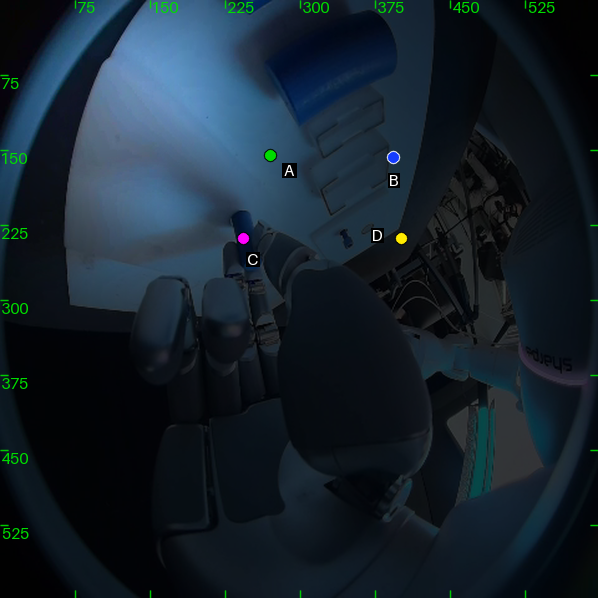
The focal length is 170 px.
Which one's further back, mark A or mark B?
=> mark B
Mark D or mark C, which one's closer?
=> mark C
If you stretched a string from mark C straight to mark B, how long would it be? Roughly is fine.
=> 17cm
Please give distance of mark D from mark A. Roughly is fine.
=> 41cm
